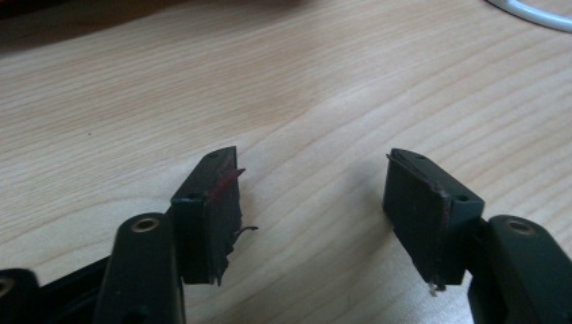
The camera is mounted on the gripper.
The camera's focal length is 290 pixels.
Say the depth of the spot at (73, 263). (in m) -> 0.097 m
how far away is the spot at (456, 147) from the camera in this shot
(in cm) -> 11.8 cm
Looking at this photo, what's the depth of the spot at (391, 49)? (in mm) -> 140 mm
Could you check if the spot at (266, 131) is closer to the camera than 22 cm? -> Yep
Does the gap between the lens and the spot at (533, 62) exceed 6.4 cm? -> Yep
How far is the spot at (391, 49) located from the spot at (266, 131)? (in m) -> 0.075 m
